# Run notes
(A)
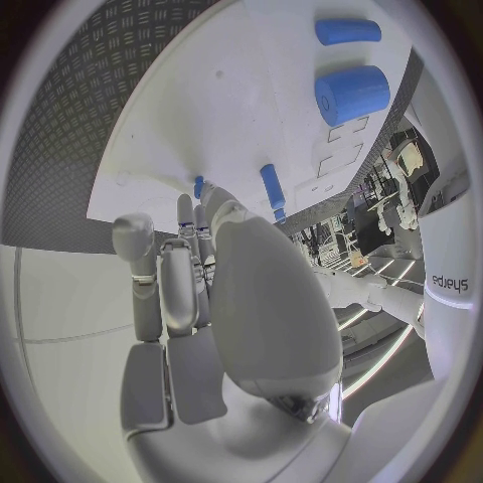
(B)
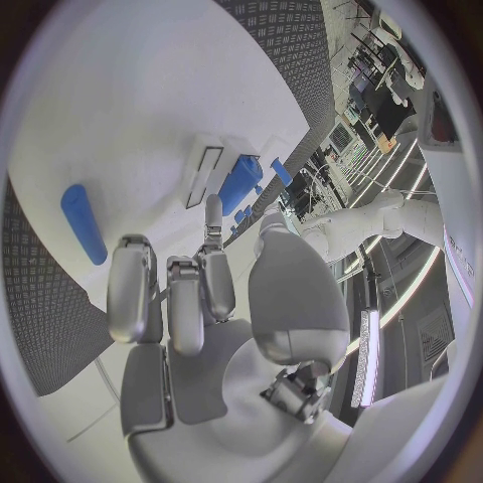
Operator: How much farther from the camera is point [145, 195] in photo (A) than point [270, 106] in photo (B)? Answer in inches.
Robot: 0.9
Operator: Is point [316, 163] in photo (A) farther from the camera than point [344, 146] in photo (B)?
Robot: No.
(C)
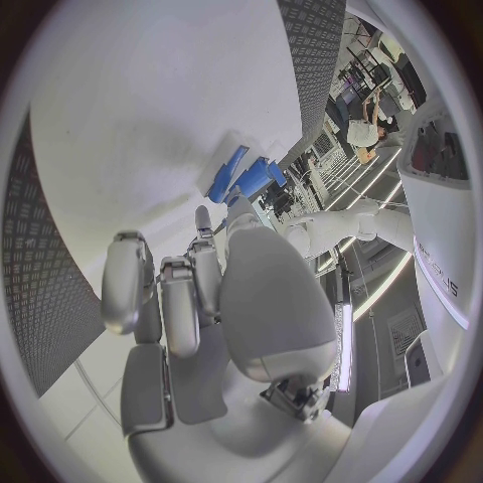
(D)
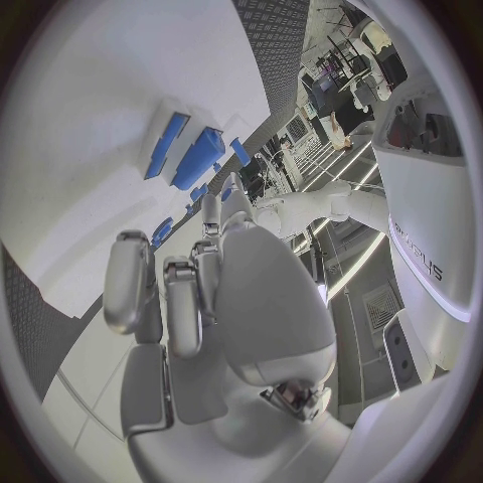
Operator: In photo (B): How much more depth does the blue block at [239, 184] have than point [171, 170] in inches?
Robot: 1.2
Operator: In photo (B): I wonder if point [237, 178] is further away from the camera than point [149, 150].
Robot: Yes.
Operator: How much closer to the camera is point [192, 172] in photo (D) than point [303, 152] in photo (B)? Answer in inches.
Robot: 9.4
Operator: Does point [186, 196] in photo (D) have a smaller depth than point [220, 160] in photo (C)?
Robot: No.
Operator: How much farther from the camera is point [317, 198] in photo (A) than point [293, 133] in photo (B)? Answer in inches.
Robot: 3.7
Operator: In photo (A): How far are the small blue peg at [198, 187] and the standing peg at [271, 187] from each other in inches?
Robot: 2.9
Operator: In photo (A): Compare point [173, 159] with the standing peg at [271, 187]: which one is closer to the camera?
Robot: point [173, 159]
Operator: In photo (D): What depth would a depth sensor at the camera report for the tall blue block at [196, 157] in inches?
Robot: 4.5
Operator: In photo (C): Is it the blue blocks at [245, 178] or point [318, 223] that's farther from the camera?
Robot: point [318, 223]
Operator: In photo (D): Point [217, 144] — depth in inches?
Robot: 4.5
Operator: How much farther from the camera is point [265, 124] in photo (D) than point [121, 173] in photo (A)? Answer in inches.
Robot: 8.4
